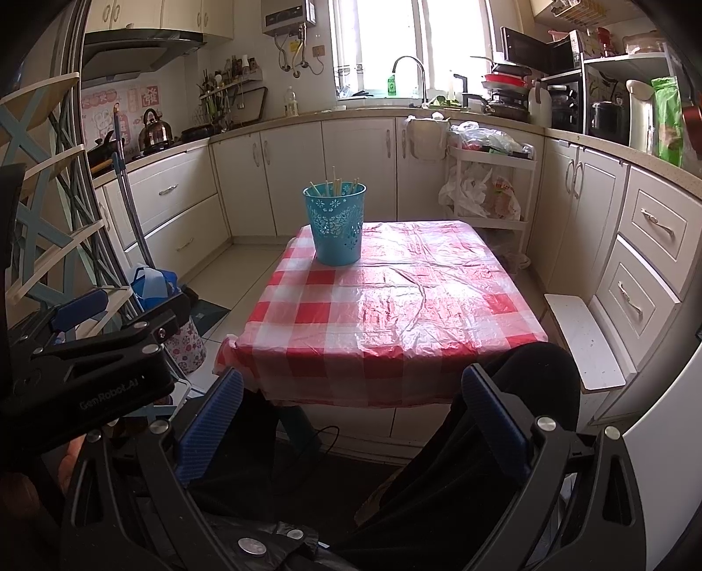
Could you estimate how far the spot at (252, 141) is from the camera, in cm? Tell me briefly.
=> Estimated at 131.7 cm.
Tell me if the spot at (313, 382) is nearer to the camera than 30 cm. Yes or no?
=> No
Seen from the camera, which is farther off, the spot at (229, 132) or the spot at (349, 229)? Tell me briefly.
=> It would be the spot at (229, 132).
Compute the depth difference, the spot at (256, 171) minus the spot at (362, 131). I need it in cm. Tell me briefly.
=> It's 24.9 cm deeper.
Give the 3D distance separating the spot at (229, 132) and the spot at (349, 229). I need it in cm. Tell me briefly.
=> Close to 135.2 cm.
The spot at (362, 189): more than 130 cm from the lens or not? Yes or no?
=> No
